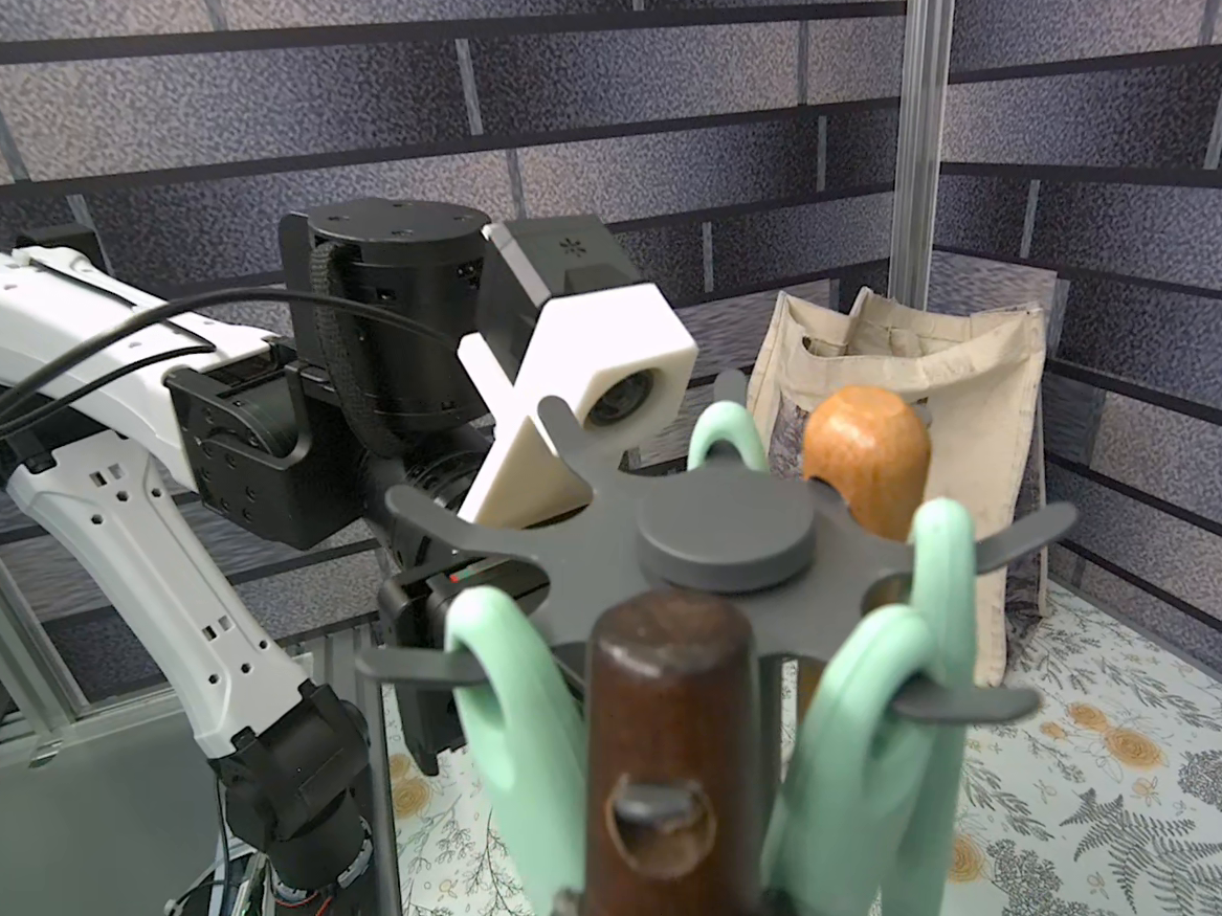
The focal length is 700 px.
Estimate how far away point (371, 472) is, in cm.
28.8
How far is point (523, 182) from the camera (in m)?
0.69
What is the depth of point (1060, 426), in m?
0.78
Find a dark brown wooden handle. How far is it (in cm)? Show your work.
Pixel: (676, 819)
Edge pixels: (588, 862), (757, 863)
Size in the image = sqrt((757 - 588)^2 + (863 - 862)^2) = 169 px
Real size: about 1.9 cm
Depth = focal length * real size / size in the image = 700 * 1.9 / 169 = 7.9 cm
